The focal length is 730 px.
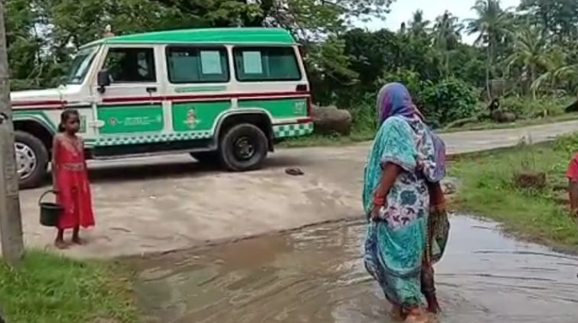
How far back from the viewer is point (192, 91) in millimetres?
10156

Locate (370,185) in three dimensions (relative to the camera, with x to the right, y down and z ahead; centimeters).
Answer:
(49, 14, 441)

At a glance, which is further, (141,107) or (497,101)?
(497,101)

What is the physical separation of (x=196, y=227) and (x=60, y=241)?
1.43m

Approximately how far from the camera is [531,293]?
514 centimetres

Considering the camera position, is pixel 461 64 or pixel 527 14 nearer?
pixel 461 64

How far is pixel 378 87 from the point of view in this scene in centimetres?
2158

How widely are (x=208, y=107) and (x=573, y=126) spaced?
42.2ft

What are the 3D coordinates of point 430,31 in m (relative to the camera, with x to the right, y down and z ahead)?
(6.81, -6.24, 35.14)

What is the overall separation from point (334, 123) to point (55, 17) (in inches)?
254

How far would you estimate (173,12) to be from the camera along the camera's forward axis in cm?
1563

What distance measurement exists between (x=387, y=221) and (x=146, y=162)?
799 centimetres

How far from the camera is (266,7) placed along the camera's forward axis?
57.0 feet

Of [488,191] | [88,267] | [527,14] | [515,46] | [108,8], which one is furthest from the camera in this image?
[527,14]

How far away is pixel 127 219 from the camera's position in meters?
7.58

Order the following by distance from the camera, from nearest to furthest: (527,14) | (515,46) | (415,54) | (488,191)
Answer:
(488,191)
(415,54)
(515,46)
(527,14)

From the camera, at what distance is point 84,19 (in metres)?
15.5

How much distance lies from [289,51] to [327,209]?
3.25 meters

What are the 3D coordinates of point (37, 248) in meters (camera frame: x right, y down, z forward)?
(-2.08, 0.72, 6.16)

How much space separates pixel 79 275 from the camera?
17.8 feet

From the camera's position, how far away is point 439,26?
3591 cm

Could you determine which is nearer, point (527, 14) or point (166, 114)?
point (166, 114)

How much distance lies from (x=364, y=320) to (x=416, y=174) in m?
1.04
